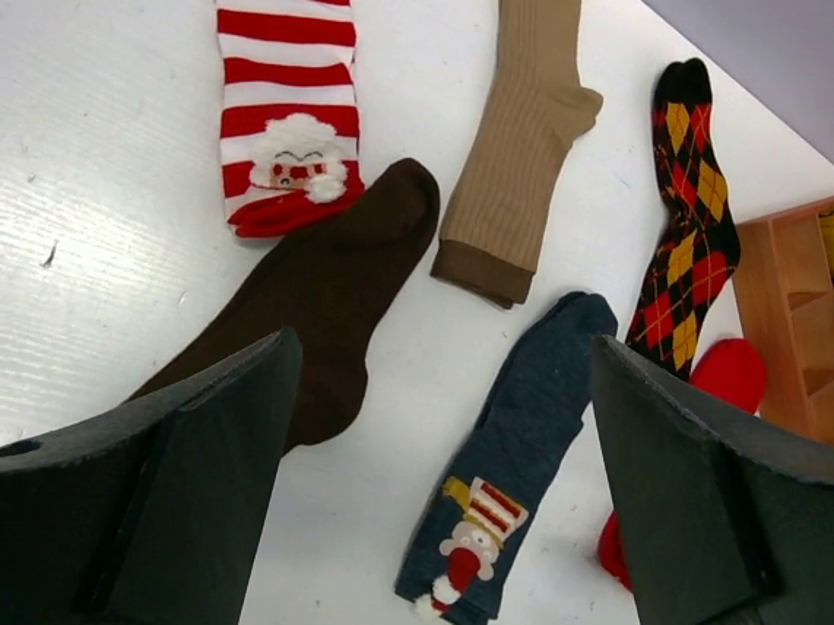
the dark brown sock seen at (332, 275) distance along gripper axis - 5 inches.
the navy sock seen at (478, 516) depth from viewpoint - 15 inches.
the red-white striped sock seen at (289, 121) sideways distance from gripper - Left by 4 inches.
left or right the navy sock seen at (478, 516) - Right.
